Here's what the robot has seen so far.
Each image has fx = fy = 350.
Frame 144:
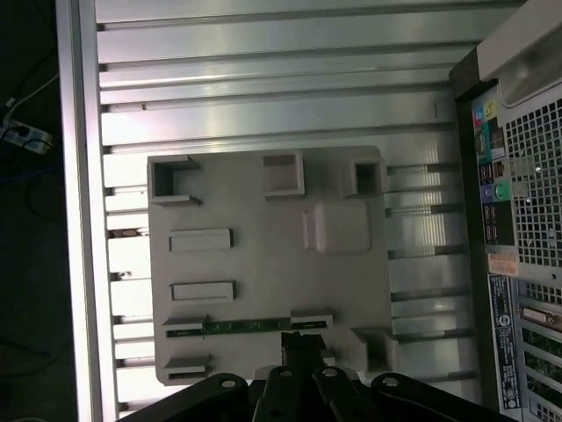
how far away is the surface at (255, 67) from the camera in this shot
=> 333 millimetres
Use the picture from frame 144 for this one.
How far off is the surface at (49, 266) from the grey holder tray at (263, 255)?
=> 1108 millimetres
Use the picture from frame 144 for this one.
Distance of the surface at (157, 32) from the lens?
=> 332 millimetres
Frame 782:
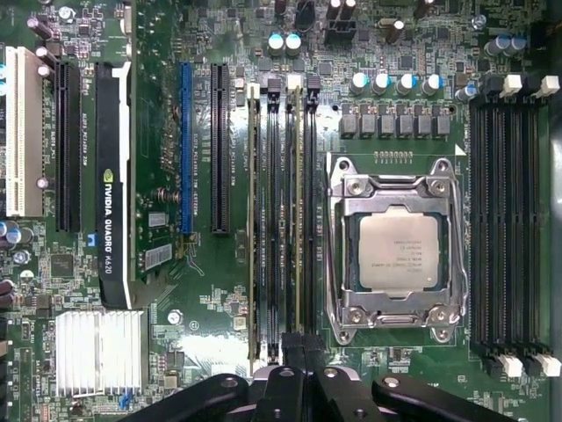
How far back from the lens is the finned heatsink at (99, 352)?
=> 179 millimetres
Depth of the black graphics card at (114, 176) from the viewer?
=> 121 millimetres
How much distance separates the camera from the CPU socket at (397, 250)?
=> 186 millimetres
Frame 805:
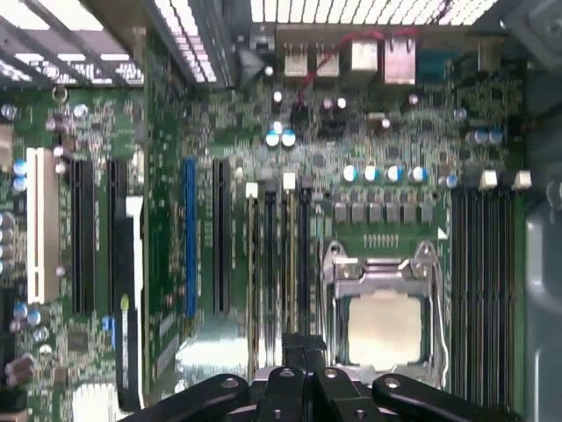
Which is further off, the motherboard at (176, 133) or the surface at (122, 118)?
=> the surface at (122, 118)
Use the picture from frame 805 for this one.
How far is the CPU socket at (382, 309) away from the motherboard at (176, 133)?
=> 151 millimetres
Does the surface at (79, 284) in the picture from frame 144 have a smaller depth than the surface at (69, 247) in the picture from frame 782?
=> no
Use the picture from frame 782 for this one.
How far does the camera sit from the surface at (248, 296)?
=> 185 millimetres
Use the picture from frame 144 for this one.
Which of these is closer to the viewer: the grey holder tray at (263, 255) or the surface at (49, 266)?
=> the grey holder tray at (263, 255)
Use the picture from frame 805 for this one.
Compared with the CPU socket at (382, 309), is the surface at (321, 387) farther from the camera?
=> no
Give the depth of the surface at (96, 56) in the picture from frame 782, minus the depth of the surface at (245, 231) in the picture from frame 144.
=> -129 millimetres
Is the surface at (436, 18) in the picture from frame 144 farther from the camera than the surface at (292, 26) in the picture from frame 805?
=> yes
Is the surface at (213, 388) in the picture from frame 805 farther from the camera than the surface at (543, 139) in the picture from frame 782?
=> no
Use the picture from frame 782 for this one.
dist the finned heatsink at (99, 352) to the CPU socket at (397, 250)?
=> 165 millimetres
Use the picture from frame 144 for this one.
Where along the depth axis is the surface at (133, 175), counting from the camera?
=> 325 millimetres
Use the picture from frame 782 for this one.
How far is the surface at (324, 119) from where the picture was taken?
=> 192 millimetres
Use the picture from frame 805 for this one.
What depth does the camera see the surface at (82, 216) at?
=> 200 millimetres
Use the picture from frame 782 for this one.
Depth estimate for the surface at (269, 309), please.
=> 189 millimetres
